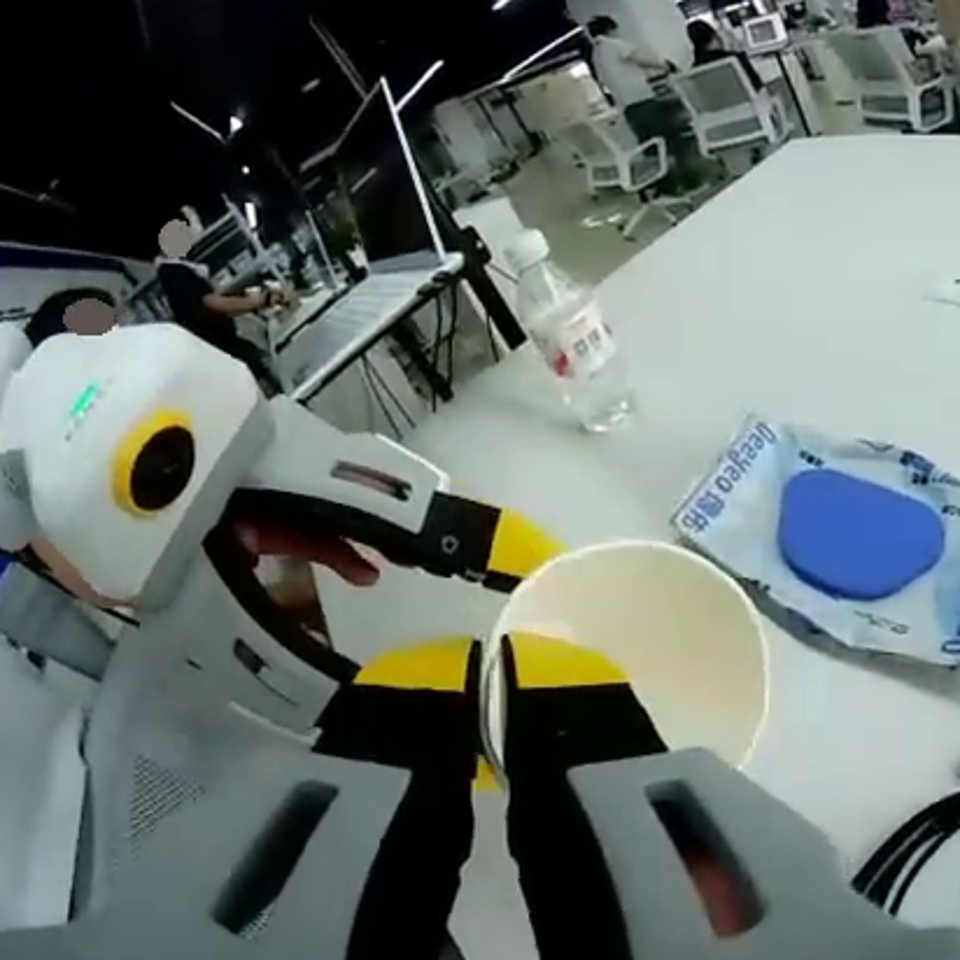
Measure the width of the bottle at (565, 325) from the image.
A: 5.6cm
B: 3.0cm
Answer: A
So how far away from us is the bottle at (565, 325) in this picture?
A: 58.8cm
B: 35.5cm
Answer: B
